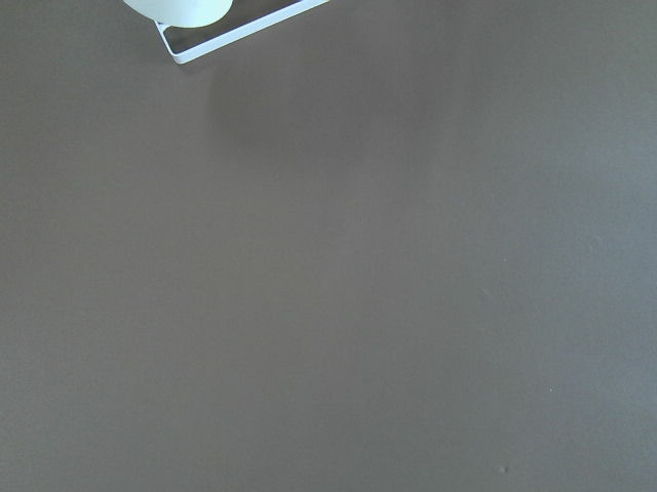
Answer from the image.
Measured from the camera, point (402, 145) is 374 mm away.
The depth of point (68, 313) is 350 mm.
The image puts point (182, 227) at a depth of 359 mm.
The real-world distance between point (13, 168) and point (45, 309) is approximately 107 mm.
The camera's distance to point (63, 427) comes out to 346 mm.
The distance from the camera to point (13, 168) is 352 mm.
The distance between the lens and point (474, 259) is 374 mm.
